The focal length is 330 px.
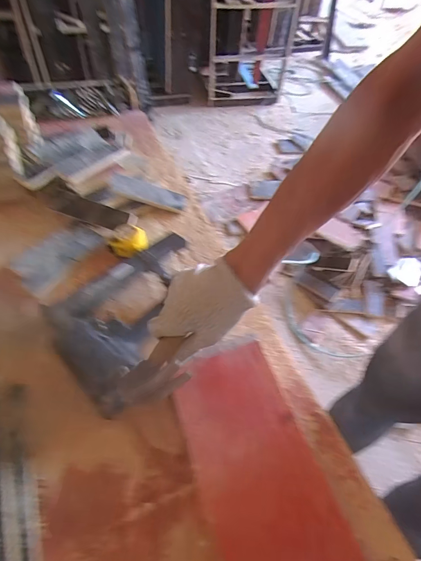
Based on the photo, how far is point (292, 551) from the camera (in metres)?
0.367

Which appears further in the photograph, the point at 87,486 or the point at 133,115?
the point at 133,115

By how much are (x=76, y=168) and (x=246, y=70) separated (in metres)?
2.211

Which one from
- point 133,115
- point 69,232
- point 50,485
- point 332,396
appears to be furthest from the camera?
point 332,396

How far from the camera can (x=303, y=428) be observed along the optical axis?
50.1 cm

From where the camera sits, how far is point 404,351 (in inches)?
22.38

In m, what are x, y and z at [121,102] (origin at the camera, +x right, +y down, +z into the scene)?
(-0.277, -0.557, 1.035)

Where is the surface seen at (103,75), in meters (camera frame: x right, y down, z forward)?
(-0.554, -1.062, 1.715)

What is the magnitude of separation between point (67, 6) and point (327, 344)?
1.820m

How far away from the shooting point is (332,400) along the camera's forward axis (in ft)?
3.783

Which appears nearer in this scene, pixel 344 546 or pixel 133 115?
pixel 344 546

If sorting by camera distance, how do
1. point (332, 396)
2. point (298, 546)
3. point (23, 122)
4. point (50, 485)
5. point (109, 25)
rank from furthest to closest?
point (109, 25) → point (332, 396) → point (23, 122) → point (50, 485) → point (298, 546)

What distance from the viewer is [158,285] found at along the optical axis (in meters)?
0.632

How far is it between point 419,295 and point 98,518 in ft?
4.869

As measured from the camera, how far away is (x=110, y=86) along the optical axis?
105.4cm

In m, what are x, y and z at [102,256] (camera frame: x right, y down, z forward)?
(-0.217, -0.048, 0.660)

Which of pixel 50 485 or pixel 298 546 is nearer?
pixel 298 546

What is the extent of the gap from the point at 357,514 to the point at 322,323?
963 millimetres

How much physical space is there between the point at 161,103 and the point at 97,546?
225.5 cm

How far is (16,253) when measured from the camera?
2.100ft

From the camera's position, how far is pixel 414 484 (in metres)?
0.741

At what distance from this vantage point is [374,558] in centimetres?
41.1

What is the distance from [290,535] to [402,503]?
1.818 feet
